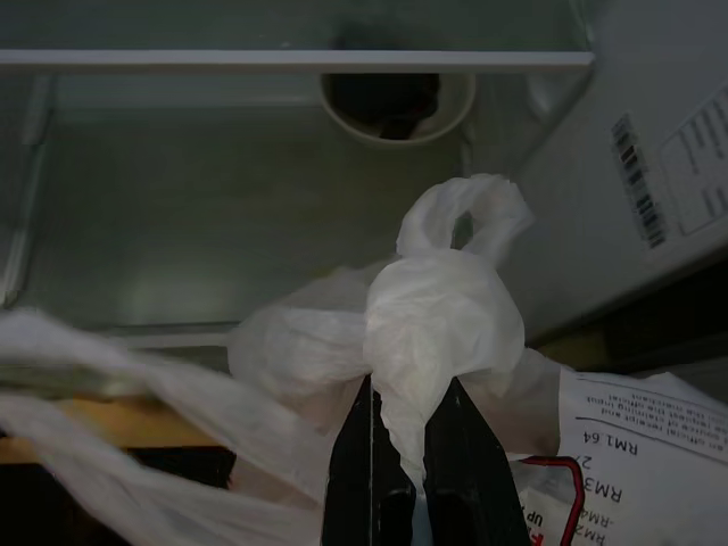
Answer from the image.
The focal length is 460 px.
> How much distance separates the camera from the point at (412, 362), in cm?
8.1 centimetres
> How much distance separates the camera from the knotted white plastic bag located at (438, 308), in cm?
9.0 centimetres
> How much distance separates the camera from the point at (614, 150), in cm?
25.4 centimetres
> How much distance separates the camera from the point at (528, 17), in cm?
27.5 centimetres
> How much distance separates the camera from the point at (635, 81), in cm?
23.7 centimetres
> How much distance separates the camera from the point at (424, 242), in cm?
10.9 centimetres
